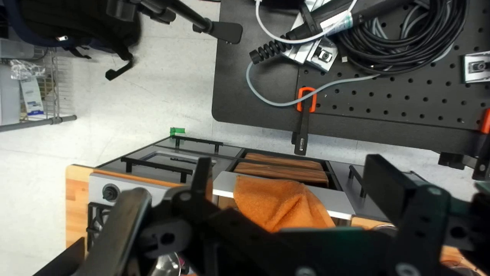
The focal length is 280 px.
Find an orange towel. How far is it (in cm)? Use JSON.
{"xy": [278, 199], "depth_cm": 69.3}
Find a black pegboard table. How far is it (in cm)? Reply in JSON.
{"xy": [397, 103], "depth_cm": 44.6}
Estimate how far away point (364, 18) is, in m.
0.41
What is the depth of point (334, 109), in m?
0.47
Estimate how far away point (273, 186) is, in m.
0.73
